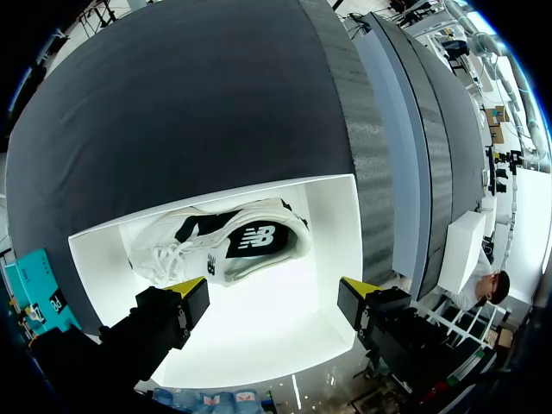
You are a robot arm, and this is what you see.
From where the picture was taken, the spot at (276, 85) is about 289 millimetres away.
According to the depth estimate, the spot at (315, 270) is 349 millimetres from the camera.
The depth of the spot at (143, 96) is 230 millimetres.
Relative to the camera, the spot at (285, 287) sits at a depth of 339 millimetres.
